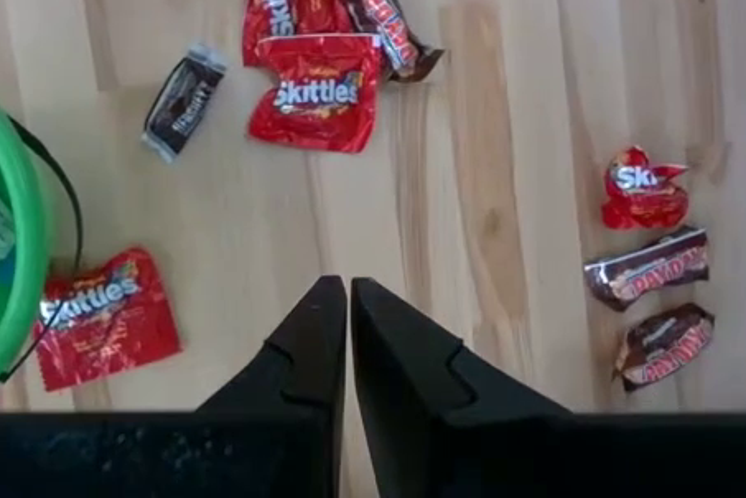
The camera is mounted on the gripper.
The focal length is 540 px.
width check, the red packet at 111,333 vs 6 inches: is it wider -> Nope
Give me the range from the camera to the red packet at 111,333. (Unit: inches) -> ~12.7 inches
